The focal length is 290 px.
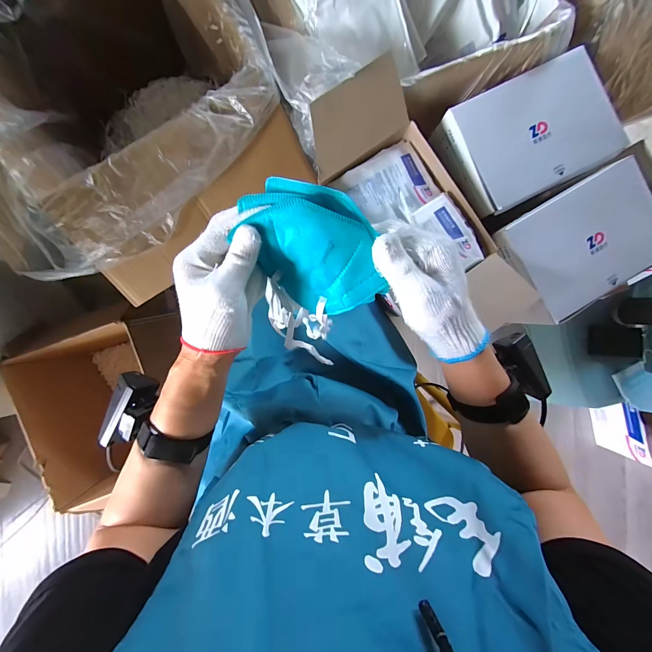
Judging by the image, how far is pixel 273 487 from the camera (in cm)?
23.3

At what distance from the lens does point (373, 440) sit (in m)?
0.294

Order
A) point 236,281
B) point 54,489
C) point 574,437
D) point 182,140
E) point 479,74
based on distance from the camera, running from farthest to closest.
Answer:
1. point 574,437
2. point 54,489
3. point 479,74
4. point 182,140
5. point 236,281

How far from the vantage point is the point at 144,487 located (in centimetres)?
27.0

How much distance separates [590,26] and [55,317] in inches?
50.78

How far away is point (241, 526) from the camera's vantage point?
201 mm

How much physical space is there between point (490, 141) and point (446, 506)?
57.3cm

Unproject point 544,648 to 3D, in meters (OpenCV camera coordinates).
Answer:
(0.106, 0.156, 0.141)

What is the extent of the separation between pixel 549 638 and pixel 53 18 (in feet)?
3.793

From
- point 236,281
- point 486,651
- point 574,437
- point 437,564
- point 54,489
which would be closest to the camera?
point 486,651

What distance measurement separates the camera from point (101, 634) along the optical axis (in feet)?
0.547

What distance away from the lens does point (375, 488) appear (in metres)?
0.226

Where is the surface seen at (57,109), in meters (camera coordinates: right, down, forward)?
(-0.638, -0.515, 0.695)

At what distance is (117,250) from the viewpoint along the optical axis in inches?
18.29

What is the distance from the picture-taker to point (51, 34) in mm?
629

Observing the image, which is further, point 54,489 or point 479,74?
point 54,489

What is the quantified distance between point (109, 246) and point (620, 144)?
2.872ft

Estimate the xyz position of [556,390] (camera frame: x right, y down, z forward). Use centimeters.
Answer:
(66.4, 18.6, 84.2)

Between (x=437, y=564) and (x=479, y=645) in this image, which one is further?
(x=437, y=564)

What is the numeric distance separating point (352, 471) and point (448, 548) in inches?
3.21

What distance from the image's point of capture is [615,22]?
488 millimetres

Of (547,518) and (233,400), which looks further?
(233,400)

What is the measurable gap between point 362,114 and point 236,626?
582mm
